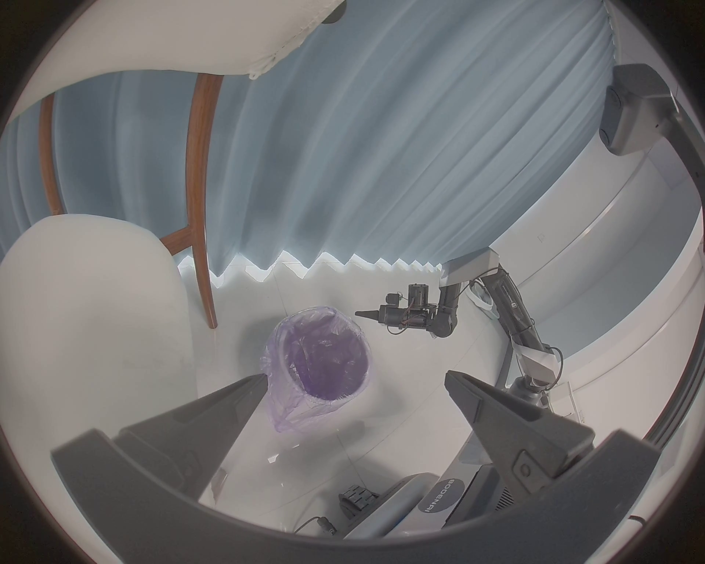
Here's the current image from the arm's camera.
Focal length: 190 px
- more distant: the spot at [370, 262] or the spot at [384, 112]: The spot at [370, 262].
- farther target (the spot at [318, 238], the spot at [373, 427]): The spot at [318, 238].
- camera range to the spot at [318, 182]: 23.6 in.
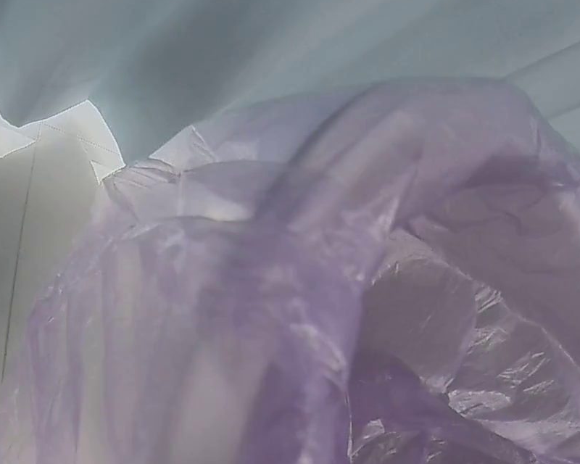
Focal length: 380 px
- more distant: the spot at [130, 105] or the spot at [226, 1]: The spot at [130, 105].
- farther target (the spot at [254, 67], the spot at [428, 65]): The spot at [428, 65].
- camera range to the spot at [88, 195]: 20.3 in.
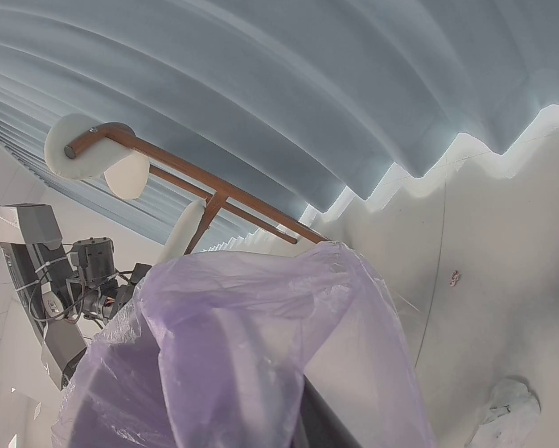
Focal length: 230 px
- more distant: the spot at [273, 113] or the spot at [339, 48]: The spot at [273, 113].
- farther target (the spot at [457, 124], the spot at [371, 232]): The spot at [371, 232].
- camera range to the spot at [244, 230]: 57.2 in.
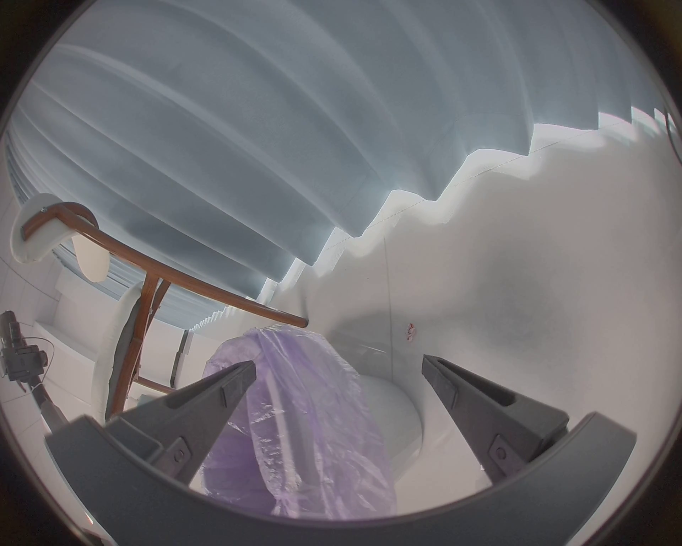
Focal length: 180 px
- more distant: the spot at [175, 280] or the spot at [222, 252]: The spot at [222, 252].
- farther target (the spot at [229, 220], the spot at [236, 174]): The spot at [229, 220].
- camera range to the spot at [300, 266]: 26.6 in.
